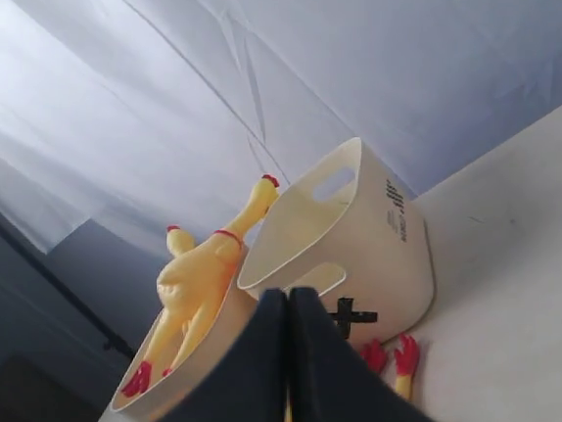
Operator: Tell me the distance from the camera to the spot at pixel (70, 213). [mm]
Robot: 1171 mm.
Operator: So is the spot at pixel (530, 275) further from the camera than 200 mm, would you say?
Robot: Yes.
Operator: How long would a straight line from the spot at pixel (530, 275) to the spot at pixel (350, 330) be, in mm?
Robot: 180 mm.
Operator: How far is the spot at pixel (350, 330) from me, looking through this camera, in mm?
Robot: 506 mm.
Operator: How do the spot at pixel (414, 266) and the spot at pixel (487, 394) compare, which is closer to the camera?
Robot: The spot at pixel (487, 394).
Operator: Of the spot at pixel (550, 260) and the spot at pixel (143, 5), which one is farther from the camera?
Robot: The spot at pixel (143, 5).
